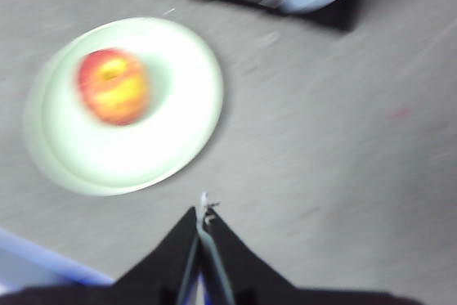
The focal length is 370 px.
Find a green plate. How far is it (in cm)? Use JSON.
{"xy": [94, 157], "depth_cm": 38.9}
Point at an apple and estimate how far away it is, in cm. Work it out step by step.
Pixel: (112, 82)
Edge pixels: (101, 50), (126, 123)
Span in the image = √((126 − 101)² + (123 − 50)²) = 77 px
Actual span ≈ 7.5 cm
Depth = focal length × actual span / span in the image = 370 × 7.5 / 77 = 36.0 cm
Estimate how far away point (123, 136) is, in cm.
39.5
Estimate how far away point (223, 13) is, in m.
0.437
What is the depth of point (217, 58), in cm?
41.9
